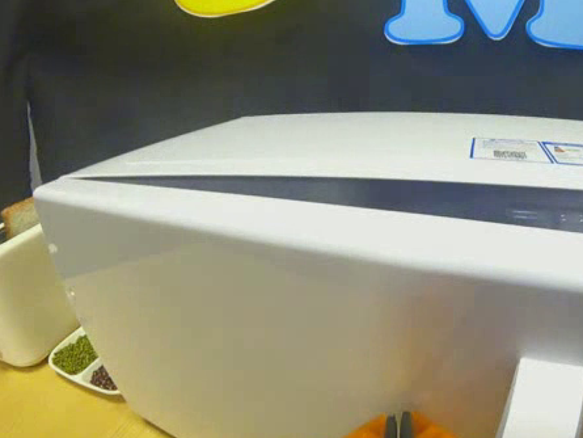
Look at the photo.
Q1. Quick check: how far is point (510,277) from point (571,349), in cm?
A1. 3.2 cm.

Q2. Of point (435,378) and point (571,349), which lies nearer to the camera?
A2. Point (571,349).

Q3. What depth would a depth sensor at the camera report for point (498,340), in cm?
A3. 10.5 cm.

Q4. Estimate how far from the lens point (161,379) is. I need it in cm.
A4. 24.0 cm.

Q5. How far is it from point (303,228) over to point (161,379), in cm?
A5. 17.6 cm.

